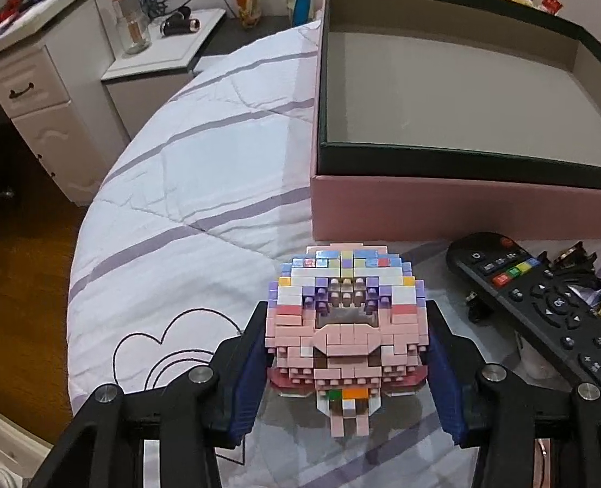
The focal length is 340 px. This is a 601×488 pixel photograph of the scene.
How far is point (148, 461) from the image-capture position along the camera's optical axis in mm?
107

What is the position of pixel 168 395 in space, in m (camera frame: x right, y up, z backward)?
(-0.033, -0.037, -0.071)

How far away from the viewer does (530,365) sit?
116 millimetres

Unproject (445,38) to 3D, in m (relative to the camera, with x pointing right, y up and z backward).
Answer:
(0.133, 0.195, -0.252)

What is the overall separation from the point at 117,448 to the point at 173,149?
6.74 inches

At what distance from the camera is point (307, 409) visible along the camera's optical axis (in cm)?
11.9

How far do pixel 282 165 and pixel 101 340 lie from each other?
0.13 meters

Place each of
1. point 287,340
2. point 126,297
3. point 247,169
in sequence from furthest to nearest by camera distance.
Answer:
point 247,169
point 126,297
point 287,340

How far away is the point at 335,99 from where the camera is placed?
8.04 inches

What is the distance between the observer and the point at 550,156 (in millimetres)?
177

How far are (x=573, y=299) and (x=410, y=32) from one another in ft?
0.89

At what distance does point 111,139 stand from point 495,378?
1.11 metres

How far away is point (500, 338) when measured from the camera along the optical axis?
0.13 m

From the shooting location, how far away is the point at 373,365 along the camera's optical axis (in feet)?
0.30

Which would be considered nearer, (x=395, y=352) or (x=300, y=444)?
(x=395, y=352)

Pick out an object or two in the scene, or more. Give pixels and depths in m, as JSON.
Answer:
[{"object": "bedside cabinet", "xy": [156, 67], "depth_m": 0.751}, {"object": "black remote", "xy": [569, 343], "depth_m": 0.088}]

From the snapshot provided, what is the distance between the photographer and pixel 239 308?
14.1 centimetres

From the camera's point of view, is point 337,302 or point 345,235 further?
point 345,235
